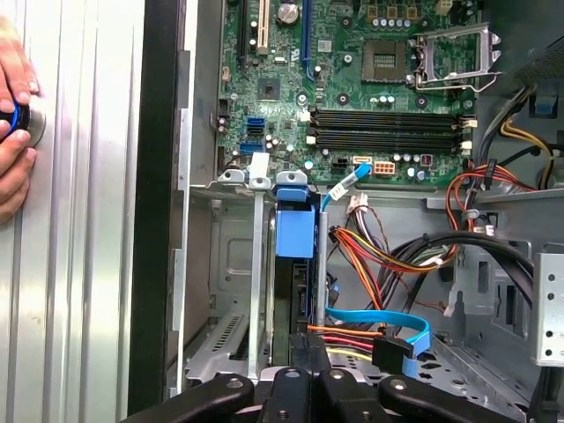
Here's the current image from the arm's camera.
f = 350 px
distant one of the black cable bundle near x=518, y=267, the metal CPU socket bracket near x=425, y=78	the metal CPU socket bracket
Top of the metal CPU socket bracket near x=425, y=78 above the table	3.5 cm
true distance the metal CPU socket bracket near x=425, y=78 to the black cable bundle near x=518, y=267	19.3 cm
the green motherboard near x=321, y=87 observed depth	33.8 cm
